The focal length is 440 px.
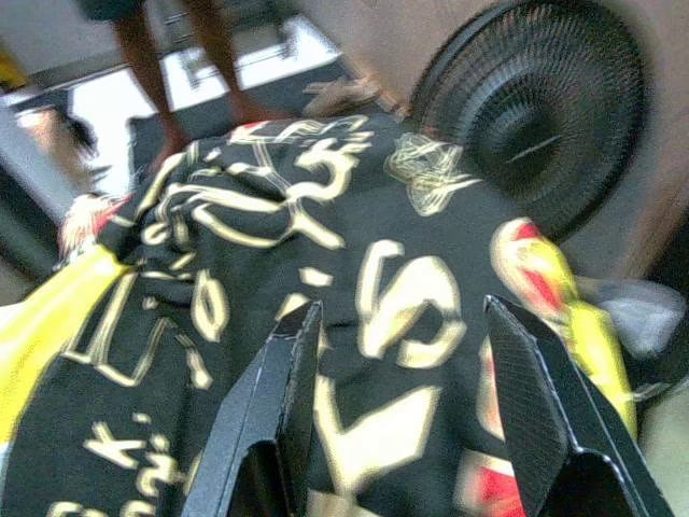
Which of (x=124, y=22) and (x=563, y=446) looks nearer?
(x=563, y=446)

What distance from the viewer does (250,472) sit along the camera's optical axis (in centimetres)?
6.5

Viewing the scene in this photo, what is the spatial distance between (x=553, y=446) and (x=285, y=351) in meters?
0.047

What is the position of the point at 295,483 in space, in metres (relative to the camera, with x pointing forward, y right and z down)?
(0.075, -0.010, 0.038)

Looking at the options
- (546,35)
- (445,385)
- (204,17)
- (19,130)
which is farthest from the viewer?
(204,17)

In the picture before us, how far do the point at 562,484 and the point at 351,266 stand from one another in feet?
0.383

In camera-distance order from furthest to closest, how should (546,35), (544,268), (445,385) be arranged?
(546,35)
(544,268)
(445,385)

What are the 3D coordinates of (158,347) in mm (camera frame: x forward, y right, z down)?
(185, -81, 37)

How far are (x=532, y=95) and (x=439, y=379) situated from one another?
18.89 inches

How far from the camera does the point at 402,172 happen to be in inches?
8.53

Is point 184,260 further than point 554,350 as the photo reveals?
Yes

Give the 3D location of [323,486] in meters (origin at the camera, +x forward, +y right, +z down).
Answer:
(0.148, -0.010, 0.075)

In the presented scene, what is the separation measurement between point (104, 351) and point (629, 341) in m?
0.306

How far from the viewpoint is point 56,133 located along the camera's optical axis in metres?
1.171

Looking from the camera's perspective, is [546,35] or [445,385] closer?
[445,385]

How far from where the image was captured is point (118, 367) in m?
0.192

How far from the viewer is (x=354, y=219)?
0.192m

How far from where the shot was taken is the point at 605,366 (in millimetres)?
239

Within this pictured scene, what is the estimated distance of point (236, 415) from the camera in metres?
0.072

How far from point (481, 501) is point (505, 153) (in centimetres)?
47.8

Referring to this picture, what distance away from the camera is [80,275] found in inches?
8.33

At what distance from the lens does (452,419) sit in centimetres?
15.3

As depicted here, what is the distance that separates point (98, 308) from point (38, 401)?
46mm
